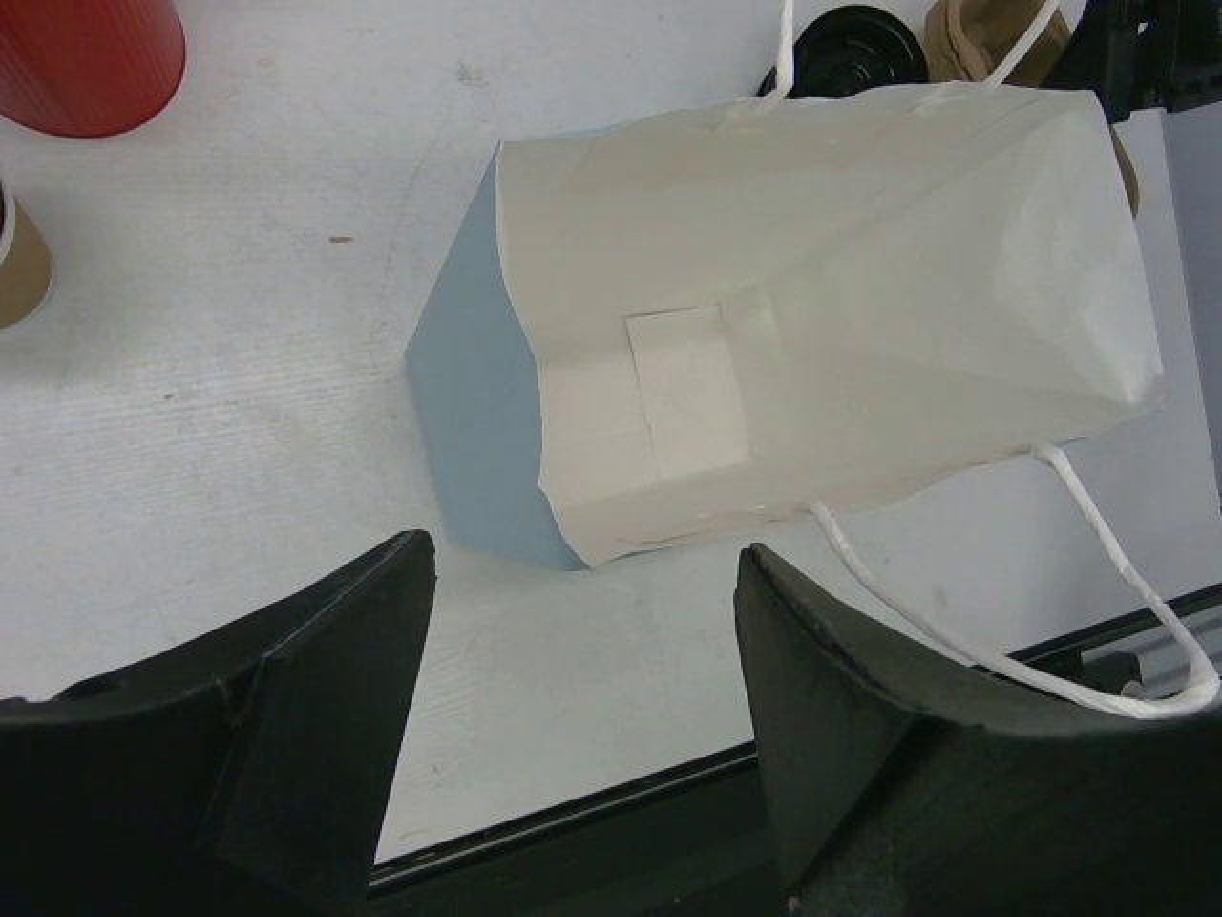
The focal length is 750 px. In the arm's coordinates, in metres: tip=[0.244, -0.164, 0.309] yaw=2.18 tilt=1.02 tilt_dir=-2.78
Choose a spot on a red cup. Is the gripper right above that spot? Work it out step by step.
Red cup: at (90, 67)
Spot straight below the gripper: (413, 536)
Gap right in the image ≈ -0.152 m
Gap up in the image ≈ 0.206 m
Image right, in the arm's axes = (cos(yaw), sin(yaw)) = (cos(2.18), sin(2.18)) = (-0.572, 0.820)
Image up, in the arm's axes = (-sin(yaw), cos(yaw)) = (-0.820, -0.572)
Move = gap right × image right + gap up × image up = -0.152 × (-0.572, 0.820) + 0.206 × (-0.820, -0.572) = (-0.082, -0.242) m
New position = tip + move = (0.244, -0.164) + (-0.082, -0.242) = (0.162, -0.406) m
Length of the move = √((-0.082)² + (-0.242)²) = 0.256 m
Lined up (within 0.02 m)? 0.256 ≥ 0.02, so no
